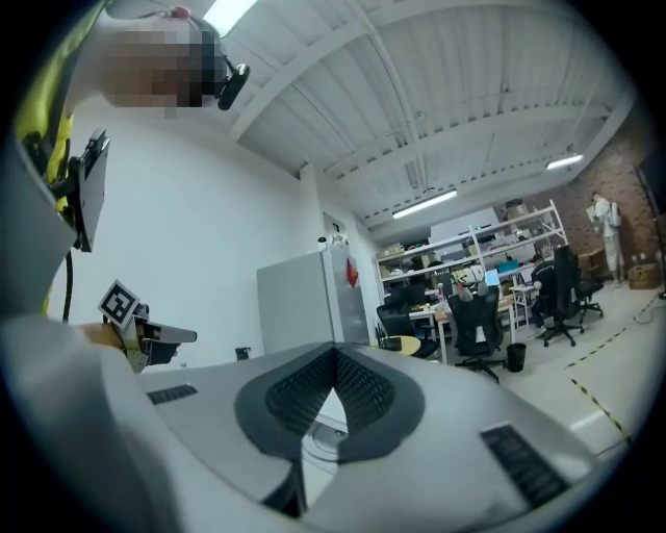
the grey cabinet at <293, 303> depth from viewpoint (metres) = 0.8
the point at <363, 201> camera range (metres) = 3.0
farther item, the point at <310, 239> vs the point at <392, 191> = point at <392, 191>
the point at <242, 217>/the point at <349, 274> farther from lens = point at <242, 217>
depth at the point at <391, 128> (metres) = 1.4
